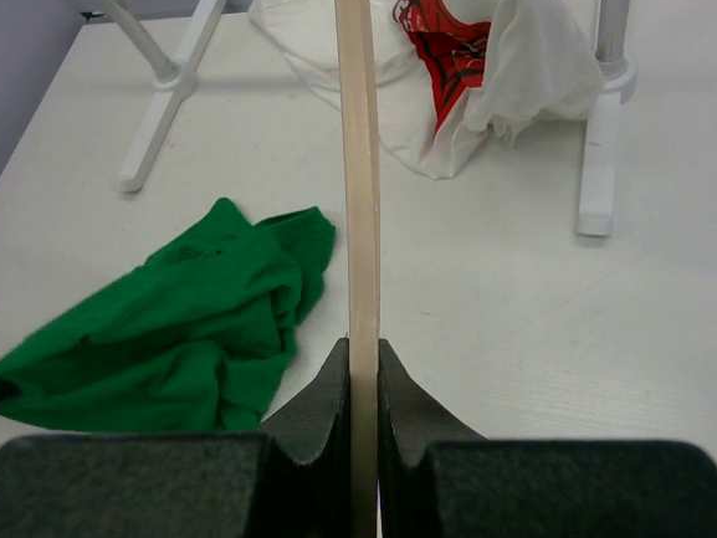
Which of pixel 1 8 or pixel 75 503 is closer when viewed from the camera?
pixel 75 503

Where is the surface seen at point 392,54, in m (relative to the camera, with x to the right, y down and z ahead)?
(0.041, -0.260, 0.594)

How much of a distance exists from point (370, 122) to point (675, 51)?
537 mm

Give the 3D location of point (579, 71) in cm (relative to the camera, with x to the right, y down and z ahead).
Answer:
(15.2, -13.6, 33.2)

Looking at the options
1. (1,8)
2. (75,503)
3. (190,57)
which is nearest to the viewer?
(75,503)

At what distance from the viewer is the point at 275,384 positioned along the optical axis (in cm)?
45.8

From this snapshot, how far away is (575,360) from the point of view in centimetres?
41.5

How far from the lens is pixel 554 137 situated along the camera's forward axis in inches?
19.90

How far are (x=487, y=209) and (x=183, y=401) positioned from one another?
35.0 cm

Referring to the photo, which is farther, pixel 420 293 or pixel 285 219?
pixel 285 219

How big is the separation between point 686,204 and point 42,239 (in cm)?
77.4

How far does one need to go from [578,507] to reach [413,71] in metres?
0.599

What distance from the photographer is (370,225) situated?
12.2 cm

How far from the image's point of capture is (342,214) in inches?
21.52

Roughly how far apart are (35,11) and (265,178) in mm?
585

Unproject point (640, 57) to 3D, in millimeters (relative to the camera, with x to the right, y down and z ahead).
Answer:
(301, -226, 513)

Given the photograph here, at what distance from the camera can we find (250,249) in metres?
0.484

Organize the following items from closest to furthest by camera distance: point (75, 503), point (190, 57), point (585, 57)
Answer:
point (75, 503), point (585, 57), point (190, 57)

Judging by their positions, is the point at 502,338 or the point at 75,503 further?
the point at 502,338

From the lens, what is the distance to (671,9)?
52.5 cm

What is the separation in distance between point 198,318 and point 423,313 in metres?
0.215

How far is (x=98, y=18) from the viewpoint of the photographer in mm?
890

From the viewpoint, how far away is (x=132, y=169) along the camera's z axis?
2.129 feet
